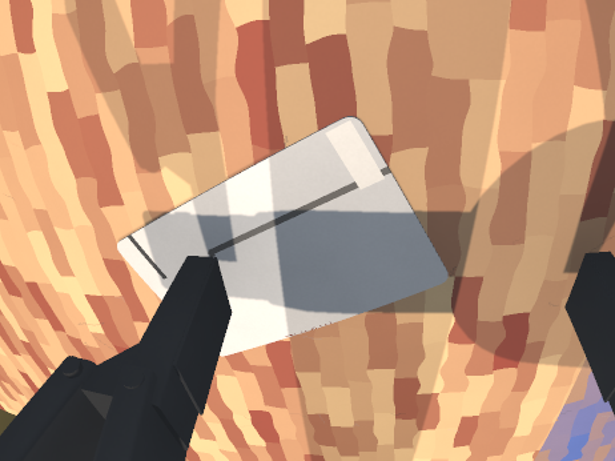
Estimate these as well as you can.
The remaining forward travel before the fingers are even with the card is 0.4 in.
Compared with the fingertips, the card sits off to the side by 1.1 in to the left.
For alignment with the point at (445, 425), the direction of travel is right.
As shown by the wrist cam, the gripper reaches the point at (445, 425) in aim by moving down.
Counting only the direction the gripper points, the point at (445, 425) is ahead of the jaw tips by 0.2 in.
